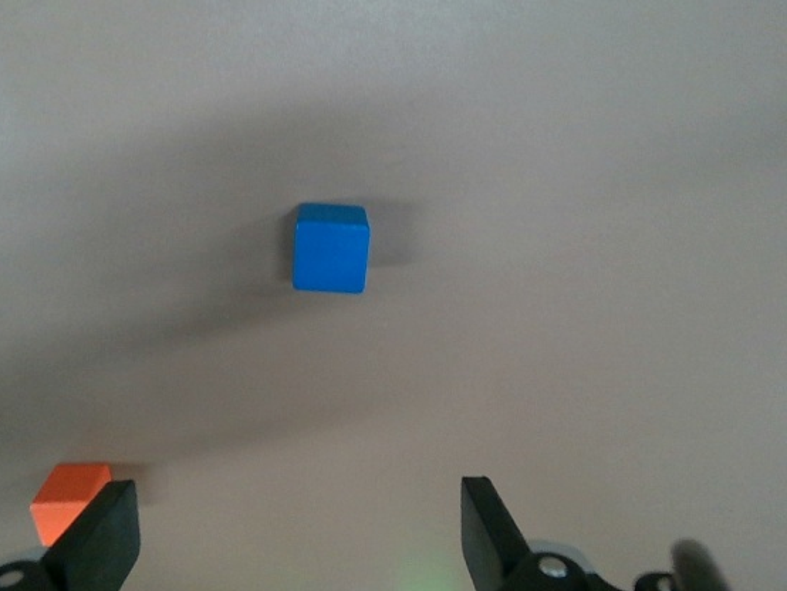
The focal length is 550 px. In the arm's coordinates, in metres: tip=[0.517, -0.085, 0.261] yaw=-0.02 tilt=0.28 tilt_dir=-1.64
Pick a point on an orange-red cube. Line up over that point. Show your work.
Orange-red cube: at (71, 497)
Where the gripper would land: (320, 247)
Error right in the picture: about -0.216 m
Error up in the picture: about -0.220 m
Picture right, in the arm's axes = (cos(yaw), sin(yaw)) = (cos(-0.02), sin(-0.02)) = (1.000, -0.020)
Picture up, in the arm's axes = (-sin(yaw), cos(yaw)) = (0.020, 1.000)
Move = error right * picture right + error up * picture up = -0.216 * (1.000, -0.020) + (-0.220) * (0.020, 1.000) = (-0.220, -0.216) m
Goal = tip + move = (0.517, -0.085) + (-0.220, -0.216) = (0.297, -0.301) m
Distance to move = sqrt((-0.220)^2 + (-0.216)^2) = 0.308 m
Lined up before the move (within 0.02 m)? 0.308 >= 0.02, so no
